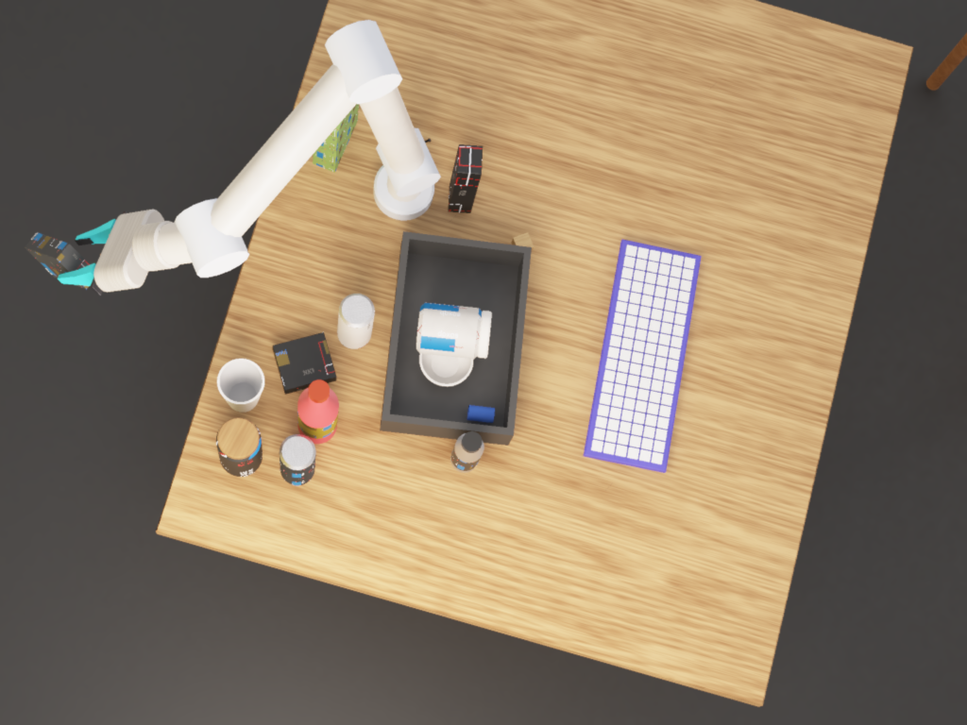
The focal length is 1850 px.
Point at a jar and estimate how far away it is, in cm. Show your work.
Position in the image: (453, 330)
Endpoints: (419, 327), (488, 334)
Span in the image = sqrt((488 - 419)**2 + (334 - 327)**2) = 69 px
Physical span ~ 10.5 cm
Distance from the camera = focal length * physical span / span in the image = 1850 * 10.5 / 69 = 281.5 cm
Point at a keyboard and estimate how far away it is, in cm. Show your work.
Position in the image: (642, 356)
Endpoints: (624, 463), (662, 248)
Span in the image = sqrt((662 - 624)**2 + (463 - 248)**2) = 218 px
Physical span ~ 35.6 cm
Distance from the camera = focal length * physical span / span in the image = 1850 * 35.6 / 218 = 302.1 cm
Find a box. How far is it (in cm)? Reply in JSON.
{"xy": [56, 255], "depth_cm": 253.3}
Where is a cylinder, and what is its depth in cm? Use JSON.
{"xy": [481, 413], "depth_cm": 284.1}
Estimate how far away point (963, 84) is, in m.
3.77
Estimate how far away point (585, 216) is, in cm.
296.4
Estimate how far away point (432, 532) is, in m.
2.81
